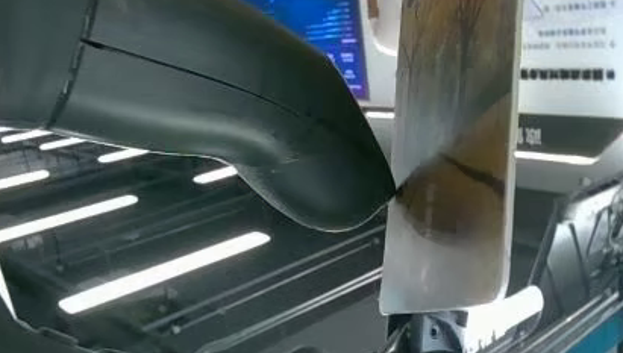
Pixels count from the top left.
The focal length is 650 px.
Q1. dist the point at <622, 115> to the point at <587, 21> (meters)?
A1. Around 0.878 m.

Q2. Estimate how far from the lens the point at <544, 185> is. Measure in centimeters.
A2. Around 617.2 cm.

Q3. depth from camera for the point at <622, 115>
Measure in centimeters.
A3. Around 552.8 cm.

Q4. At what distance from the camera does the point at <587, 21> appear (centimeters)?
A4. Around 564.5 cm.

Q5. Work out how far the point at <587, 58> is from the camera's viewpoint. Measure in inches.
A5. Around 224.8 in.

